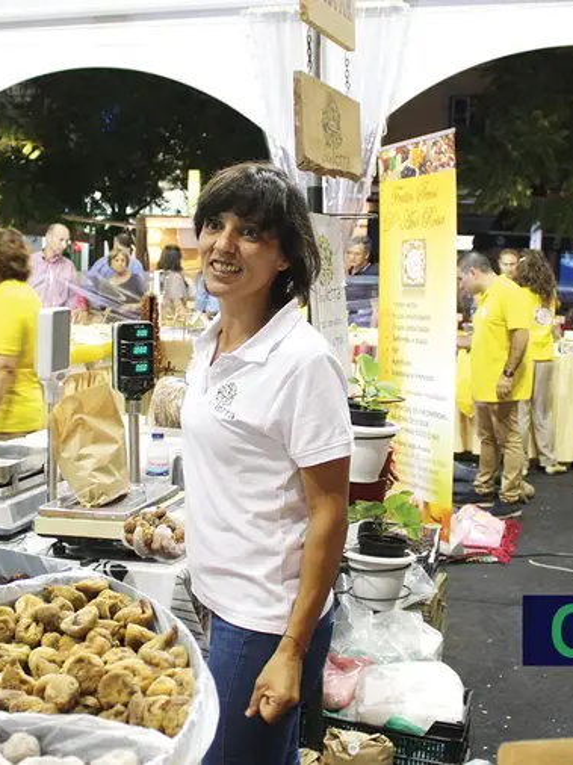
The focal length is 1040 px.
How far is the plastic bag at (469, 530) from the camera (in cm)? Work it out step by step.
Edges: (441, 543), (502, 543)
True span ≈ 32.1 cm
Span in the image = 502 - 441 = 61 px
Distance = focal length · true span / span in the image = 1040 · 32.1 / 61 = 547.3 cm
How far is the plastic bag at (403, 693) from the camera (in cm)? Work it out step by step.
Edges: (341, 712), (465, 711)
True span ≈ 30.9 cm
Span in the image = √((465 - 341)² + (712 - 711)²) = 124 px
Distance = focal length · true span / span in the image = 1040 · 30.9 / 124 = 259.2 cm
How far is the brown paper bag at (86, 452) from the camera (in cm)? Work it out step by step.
Edges: (83, 387), (99, 507)
True span ≈ 30.4 cm
Span in the image = √((99 - 83)² + (507 - 387)²) = 121 px
Distance = focal length · true span / span in the image = 1040 · 30.4 / 121 = 261.3 cm
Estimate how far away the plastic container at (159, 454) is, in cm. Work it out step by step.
Edges: (158, 431), (158, 479)
True span ≈ 14.5 cm
Span in the image = 479 - 431 = 48 px
Distance = focal length · true span / span in the image = 1040 · 14.5 / 48 = 314.2 cm
